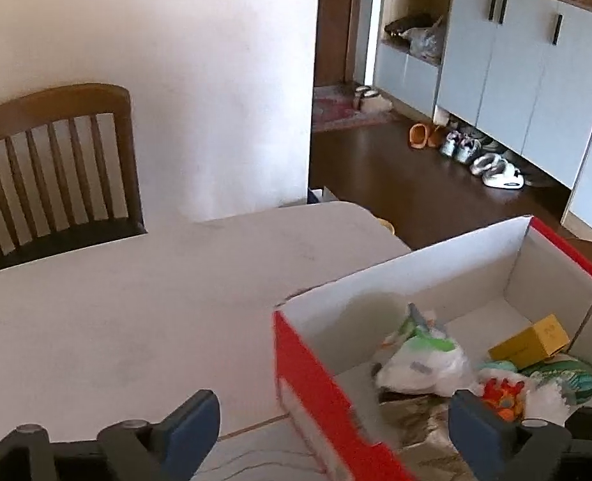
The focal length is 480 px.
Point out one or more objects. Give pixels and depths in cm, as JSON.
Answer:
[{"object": "wooden chair", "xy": [46, 170], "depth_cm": 104.4}, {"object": "red cardboard box", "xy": [313, 402], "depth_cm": 30.8}, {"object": "orange toy", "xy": [504, 393], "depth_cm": 32.2}, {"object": "white table", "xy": [52, 319], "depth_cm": 45.1}, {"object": "crumpled grey wrapper", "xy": [429, 432], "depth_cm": 30.7}, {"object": "white plastic bag", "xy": [423, 363], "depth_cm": 31.0}]

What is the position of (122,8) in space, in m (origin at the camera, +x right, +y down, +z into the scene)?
(-0.406, -0.541, 0.968)

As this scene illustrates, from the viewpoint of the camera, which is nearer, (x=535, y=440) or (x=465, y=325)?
(x=535, y=440)

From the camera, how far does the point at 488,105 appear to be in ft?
7.171

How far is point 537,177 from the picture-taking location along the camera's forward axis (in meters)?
2.165

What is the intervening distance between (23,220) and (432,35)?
229.2cm

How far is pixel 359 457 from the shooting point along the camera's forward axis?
10.47 inches

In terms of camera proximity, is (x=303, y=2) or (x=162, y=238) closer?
(x=162, y=238)

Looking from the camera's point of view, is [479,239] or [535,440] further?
[479,239]

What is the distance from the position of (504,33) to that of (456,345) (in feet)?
7.007

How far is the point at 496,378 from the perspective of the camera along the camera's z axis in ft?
1.101

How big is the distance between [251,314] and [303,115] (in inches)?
39.08

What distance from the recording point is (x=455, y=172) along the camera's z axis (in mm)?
2327

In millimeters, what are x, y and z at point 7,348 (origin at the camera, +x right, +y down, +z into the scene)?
(-296, 101, 415)

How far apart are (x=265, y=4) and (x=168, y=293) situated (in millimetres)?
905

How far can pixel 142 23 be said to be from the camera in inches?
39.80

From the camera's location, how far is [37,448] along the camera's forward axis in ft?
0.257

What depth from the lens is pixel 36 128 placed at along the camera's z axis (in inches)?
38.78
